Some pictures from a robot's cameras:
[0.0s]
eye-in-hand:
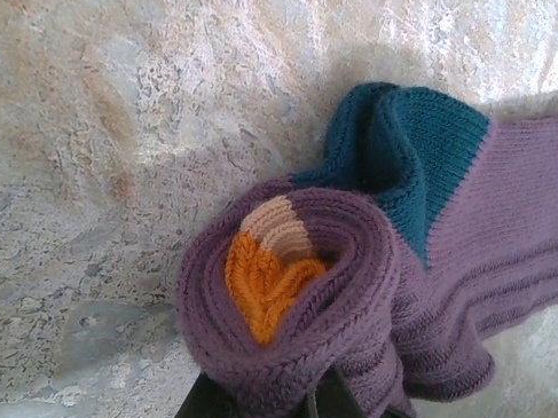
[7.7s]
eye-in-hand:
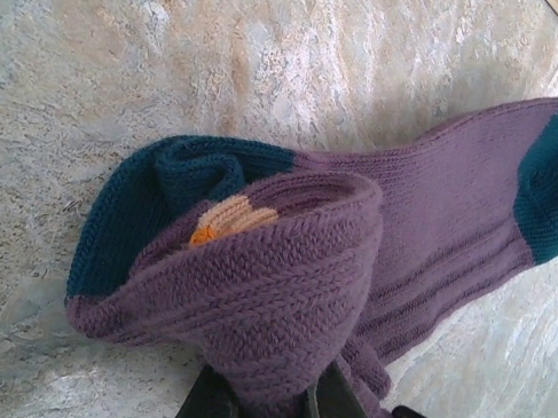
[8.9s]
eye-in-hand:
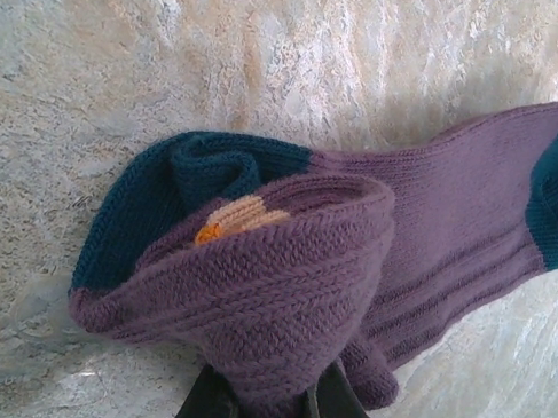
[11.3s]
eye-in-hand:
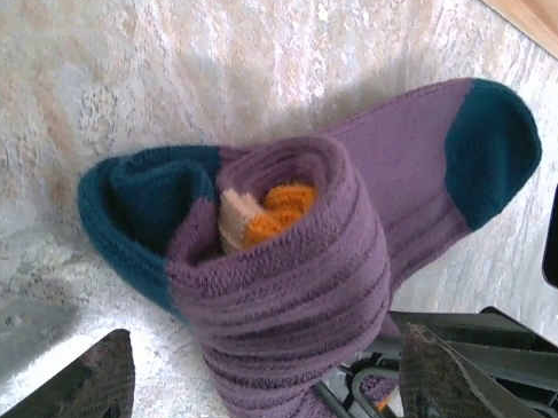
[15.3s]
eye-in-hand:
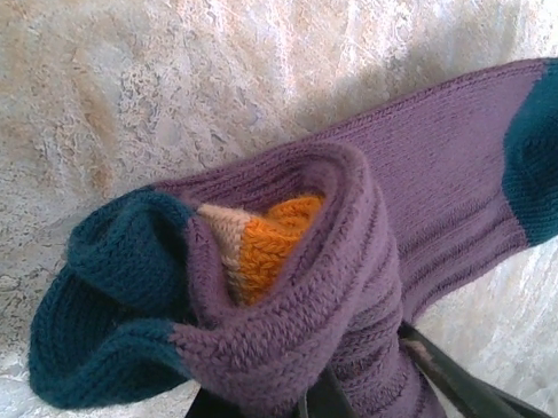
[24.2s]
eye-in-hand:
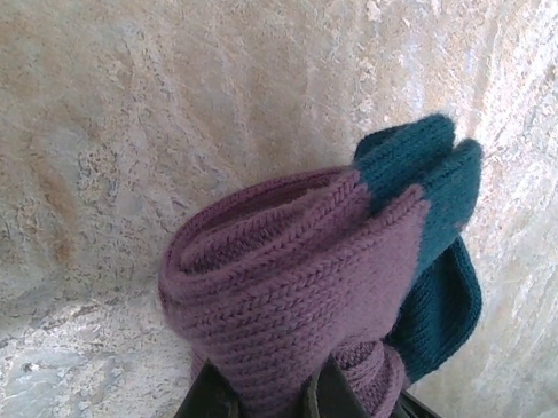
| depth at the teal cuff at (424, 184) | 7.6 cm |
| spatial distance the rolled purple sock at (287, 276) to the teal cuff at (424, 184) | 2.9 cm |
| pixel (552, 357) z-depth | 24.9 cm |
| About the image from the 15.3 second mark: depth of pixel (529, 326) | 23.4 cm |
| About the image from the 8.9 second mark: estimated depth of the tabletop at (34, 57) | 8.0 cm |
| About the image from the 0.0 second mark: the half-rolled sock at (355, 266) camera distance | 8.0 cm |
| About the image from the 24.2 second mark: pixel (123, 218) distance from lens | 10.3 cm |
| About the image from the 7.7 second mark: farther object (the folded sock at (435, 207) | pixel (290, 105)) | the folded sock at (435, 207) |
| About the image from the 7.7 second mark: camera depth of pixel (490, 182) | 15.9 cm |
